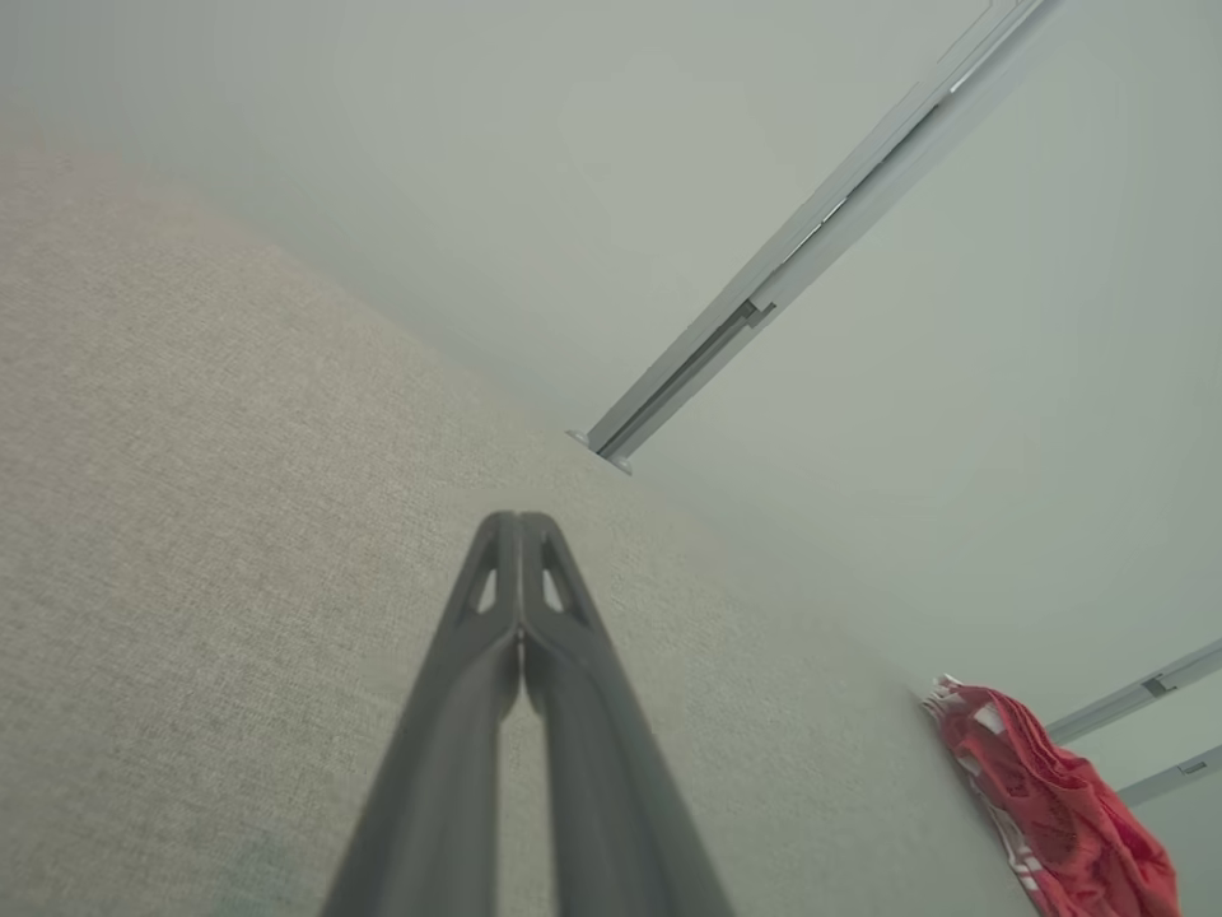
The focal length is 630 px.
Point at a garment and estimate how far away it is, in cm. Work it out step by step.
Location: (1052, 804)
Endpoints: (1004, 846), (1095, 768)
Size in the image = √((1095 − 1004)² + (846 − 768)²) = 120 px
Actual size ≈ 8.4 cm
Distance = focal length × actual size ÷ size in the image = 630 × 8.4 ÷ 120 = 44.1 cm
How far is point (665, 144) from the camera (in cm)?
60.8
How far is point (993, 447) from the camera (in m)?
0.790
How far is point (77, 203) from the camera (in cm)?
28.6
